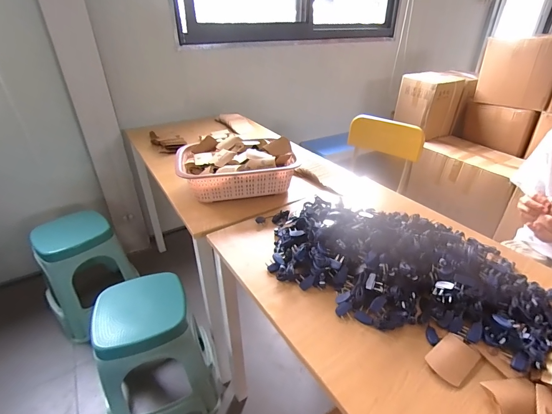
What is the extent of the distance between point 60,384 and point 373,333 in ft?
5.143

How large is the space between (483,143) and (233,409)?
7.350 ft

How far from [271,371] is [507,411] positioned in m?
1.006

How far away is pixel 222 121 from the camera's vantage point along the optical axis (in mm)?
1755

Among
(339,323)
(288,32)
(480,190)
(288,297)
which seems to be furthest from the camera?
(288,32)

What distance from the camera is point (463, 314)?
56.3 centimetres

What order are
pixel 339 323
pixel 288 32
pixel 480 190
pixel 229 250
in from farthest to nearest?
pixel 288 32
pixel 480 190
pixel 229 250
pixel 339 323

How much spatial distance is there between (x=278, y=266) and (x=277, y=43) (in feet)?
6.816

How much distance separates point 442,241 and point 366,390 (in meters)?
0.335

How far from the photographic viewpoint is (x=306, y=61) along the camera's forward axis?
247.3 centimetres

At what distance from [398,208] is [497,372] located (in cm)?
52.2

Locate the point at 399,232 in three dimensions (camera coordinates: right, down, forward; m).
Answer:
(0.267, 0.055, 0.667)

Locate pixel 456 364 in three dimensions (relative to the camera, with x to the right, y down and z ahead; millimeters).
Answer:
(298, 260, 506)

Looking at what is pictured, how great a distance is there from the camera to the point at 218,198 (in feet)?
3.281

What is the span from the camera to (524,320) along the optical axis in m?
0.547

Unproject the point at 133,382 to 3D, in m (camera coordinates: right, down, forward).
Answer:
(-0.616, 0.757, 1.367)

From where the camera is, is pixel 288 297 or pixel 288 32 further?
pixel 288 32

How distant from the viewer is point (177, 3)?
5.672ft

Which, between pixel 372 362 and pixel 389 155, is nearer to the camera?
pixel 372 362

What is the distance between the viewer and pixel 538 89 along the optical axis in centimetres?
179.7

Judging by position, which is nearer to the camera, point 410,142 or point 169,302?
point 169,302

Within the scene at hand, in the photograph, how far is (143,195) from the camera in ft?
6.824

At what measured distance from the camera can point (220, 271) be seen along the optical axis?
0.941 metres
